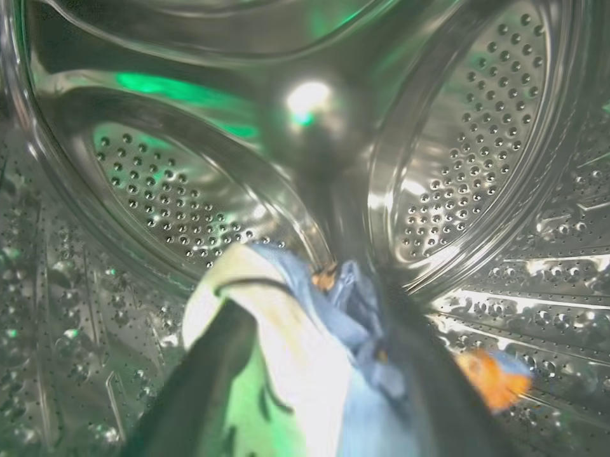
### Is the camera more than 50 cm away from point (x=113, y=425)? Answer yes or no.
no

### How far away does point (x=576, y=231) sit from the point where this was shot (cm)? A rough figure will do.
27 cm

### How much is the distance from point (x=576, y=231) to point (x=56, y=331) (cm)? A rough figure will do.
46 cm

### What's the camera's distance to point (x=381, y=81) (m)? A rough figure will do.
0.27 m

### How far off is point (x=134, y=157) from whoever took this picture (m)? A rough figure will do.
0.33 m

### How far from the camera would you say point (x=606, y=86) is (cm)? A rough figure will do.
24 cm

